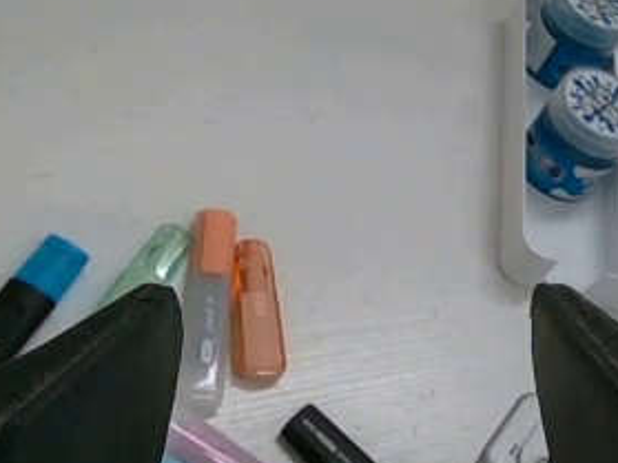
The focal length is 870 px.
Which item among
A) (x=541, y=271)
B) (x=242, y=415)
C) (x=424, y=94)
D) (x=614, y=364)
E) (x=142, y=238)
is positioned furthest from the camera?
(x=424, y=94)

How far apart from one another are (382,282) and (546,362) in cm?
38.6

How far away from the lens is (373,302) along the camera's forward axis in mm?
510

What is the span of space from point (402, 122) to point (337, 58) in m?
0.066

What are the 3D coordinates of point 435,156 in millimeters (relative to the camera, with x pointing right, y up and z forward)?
(86, 51, 584)

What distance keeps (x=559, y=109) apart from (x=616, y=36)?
0.102 m

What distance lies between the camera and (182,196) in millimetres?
515

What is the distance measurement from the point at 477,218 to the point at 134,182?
0.717 ft

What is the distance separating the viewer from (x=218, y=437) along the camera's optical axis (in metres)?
0.434

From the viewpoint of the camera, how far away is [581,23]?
0.596 m

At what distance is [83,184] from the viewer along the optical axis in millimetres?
502

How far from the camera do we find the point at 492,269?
54.6 cm

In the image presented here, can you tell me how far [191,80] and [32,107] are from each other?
100 millimetres

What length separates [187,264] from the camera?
488 millimetres

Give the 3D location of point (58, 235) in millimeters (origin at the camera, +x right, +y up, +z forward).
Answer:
(-130, -2, 466)

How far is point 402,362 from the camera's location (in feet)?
1.620

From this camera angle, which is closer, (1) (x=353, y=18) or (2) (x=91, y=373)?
(2) (x=91, y=373)

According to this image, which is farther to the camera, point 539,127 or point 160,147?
point 539,127

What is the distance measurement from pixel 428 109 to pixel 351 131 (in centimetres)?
6.6

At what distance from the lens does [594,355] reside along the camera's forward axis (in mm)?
103

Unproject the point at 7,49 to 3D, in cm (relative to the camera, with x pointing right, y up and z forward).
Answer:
(-18.2, 11.1, 54.0)

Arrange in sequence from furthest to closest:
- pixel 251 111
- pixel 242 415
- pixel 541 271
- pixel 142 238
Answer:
pixel 251 111 → pixel 541 271 → pixel 142 238 → pixel 242 415
